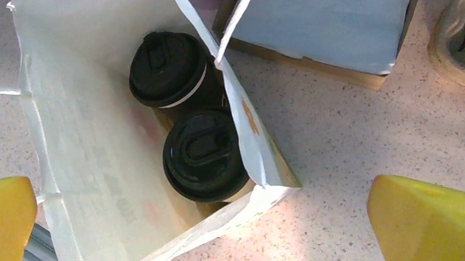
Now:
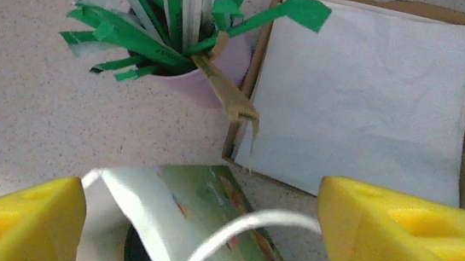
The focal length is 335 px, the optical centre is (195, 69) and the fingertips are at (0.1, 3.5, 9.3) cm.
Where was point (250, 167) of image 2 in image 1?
[238, 37]
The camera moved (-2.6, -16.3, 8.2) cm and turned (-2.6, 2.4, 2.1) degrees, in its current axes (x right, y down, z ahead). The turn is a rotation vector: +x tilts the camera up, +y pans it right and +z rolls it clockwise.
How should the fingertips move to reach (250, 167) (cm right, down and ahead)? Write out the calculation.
Match in image 1: (238, 37)
Lens distortion: small
Without the rotation = (238, 37) rotated by (2.6, -2.4, -2.1) degrees = (223, 20)
Parallax in y = 20 - 167 = -147 px
Pixels from centre = 20 - 69 = -49 px
Depth = (focal length * move down - pixels from centre * move ahead) / parallax = (335 * (-16.3) - (-49) * 8.2) / (-147) = (-5460.5 - (-401.8)) / (-147) = -5058.7 / (-147) = 34.4 cm
Right of the camera = (x - centre x) * depth / focal length = (250 - 195) * 34.4 / 335 = 5.6 cm
Down from the camera = (y - centre y) * depth / focal length = (167 - 69) * 34.4 / 335 = 10.1 cm
Offset = (right, down, depth) - fingertips = (5.6, 10.1, 34.4) - (0.1, 3.5, 9.3) = (5.5, 6.6, 25.1) cm
Would the fingertips close on that exact spot? no
